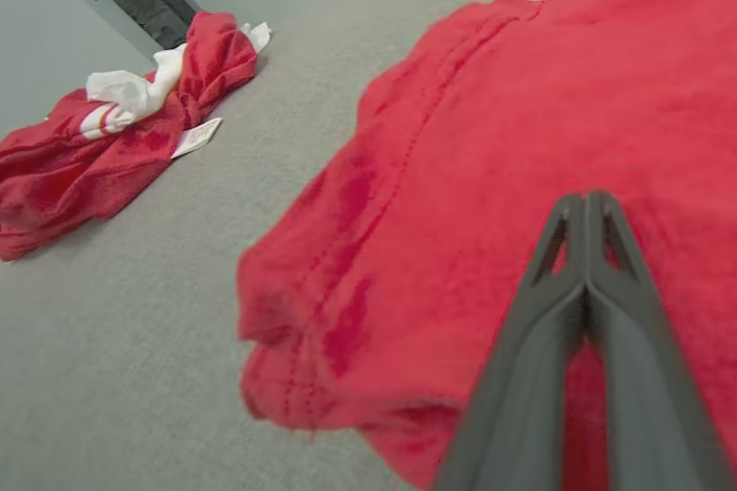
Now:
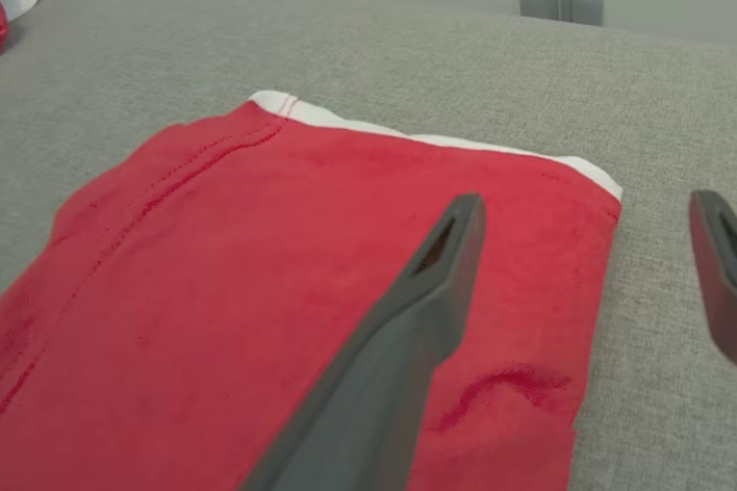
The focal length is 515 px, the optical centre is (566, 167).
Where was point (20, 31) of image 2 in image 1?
[265, 59]
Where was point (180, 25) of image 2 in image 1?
[391, 15]
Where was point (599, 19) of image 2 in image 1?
out of view
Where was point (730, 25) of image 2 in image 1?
out of view
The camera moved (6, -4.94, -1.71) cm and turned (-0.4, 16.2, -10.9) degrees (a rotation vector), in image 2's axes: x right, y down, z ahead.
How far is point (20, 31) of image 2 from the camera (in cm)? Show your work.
In image 1: (265, 59)
Lens distortion: too large to triangulate
Estimated depth: about 34.8 cm
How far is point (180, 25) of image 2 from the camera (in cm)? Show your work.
In image 1: (391, 15)
Lens distortion: too large to triangulate
Estimated depth: about 34.5 cm
